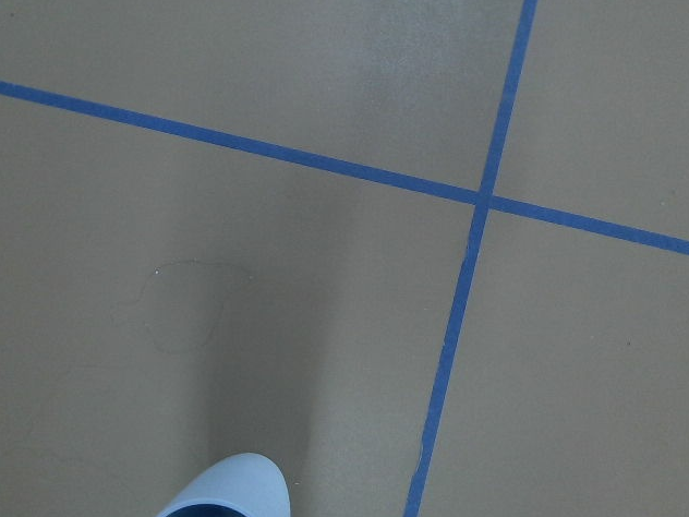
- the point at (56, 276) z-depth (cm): 37.5
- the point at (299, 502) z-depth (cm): 36.9
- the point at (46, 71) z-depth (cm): 38.0
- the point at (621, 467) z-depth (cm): 36.6
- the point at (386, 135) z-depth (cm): 37.3
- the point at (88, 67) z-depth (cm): 37.9
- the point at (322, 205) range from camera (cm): 37.3
